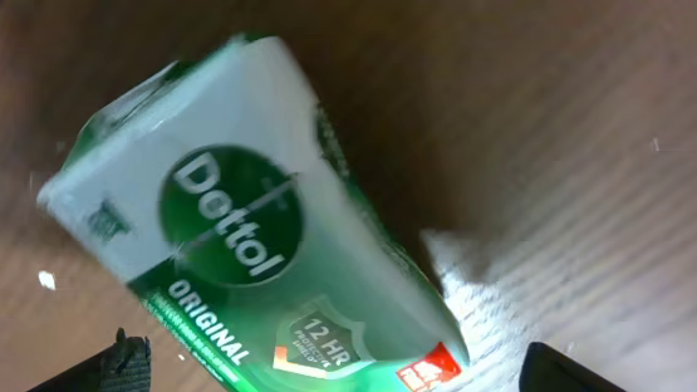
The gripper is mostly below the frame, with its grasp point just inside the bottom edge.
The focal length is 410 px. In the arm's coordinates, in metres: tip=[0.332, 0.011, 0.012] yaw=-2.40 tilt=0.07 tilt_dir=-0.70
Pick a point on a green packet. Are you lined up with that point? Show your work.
Green packet: pixel (202, 192)
Where the gripper would land: (333, 373)
Offset right in the image ≈ -0.023 m
Offset up in the image ≈ 0.046 m
Image right, in the arm's axes = (cos(yaw), sin(yaw)) = (cos(-2.40), sin(-2.40)) = (-0.737, -0.675)
Image up, in the arm's axes = (-sin(yaw), cos(yaw)) = (0.675, -0.737)
Move = offset right × image right + offset up × image up = -0.023 × (-0.737, -0.675) + 0.046 × (0.675, -0.737) = (0.048, -0.018) m
New position = tip + move = (0.332, 0.011) + (0.048, -0.018) = (0.380, -0.007) m
Length of the move = √(0.048² + (-0.018)²) = 0.051 m
Lined up (within 0.02 m)? 0.051 ≥ 0.02, so no
